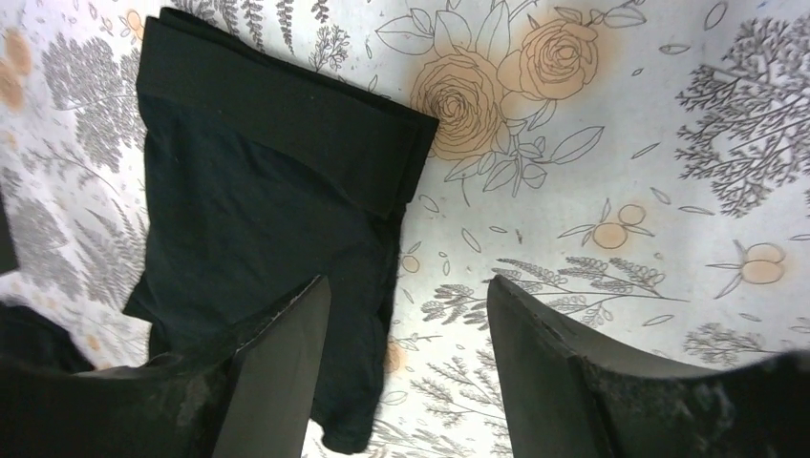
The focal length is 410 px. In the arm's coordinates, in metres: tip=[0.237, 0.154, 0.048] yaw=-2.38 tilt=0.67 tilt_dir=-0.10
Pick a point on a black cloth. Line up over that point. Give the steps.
Black cloth: pixel (285, 155)
Going straight down, the gripper lands at: (454, 240)
Error right in the picture ≈ -0.081 m
Error up in the picture ≈ 0.035 m
Picture right, in the arm's axes = (cos(yaw), sin(yaw)) = (cos(-2.38), sin(-2.38)) = (-0.724, -0.690)
Picture up, in the arm's axes = (-sin(yaw), cos(yaw)) = (0.690, -0.724)
Move = error right × picture right + error up × picture up = -0.081 × (-0.724, -0.690) + 0.035 × (0.690, -0.724) = (0.083, 0.031) m
Goal = tip + move = (0.237, 0.154) + (0.083, 0.031) = (0.320, 0.185) m
Length of the move = √(0.083² + 0.031²) = 0.089 m
Lined up already (within 0.02 m)? 0.089 ≥ 0.02, so no
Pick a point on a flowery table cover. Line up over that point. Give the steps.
Flowery table cover: pixel (614, 188)
Going straight down, the gripper lands at: (454, 240)
Error right in the picture ≈ 0.061 m
Error up in the picture ≈ 0.032 m
Picture right, in the arm's axes = (cos(yaw), sin(yaw)) = (cos(-2.38), sin(-2.38)) = (-0.724, -0.690)
Picture up, in the arm's axes = (-sin(yaw), cos(yaw)) = (0.690, -0.724)
Move = error right × picture right + error up × picture up = 0.061 × (-0.724, -0.690) + 0.032 × (0.690, -0.724) = (-0.022, -0.065) m
Goal = tip + move = (0.237, 0.154) + (-0.022, -0.065) = (0.215, 0.089) m
Length of the move = √((-0.022)² + (-0.065)²) = 0.069 m
Lined up already (within 0.02 m)? 0.069 ≥ 0.02, so no
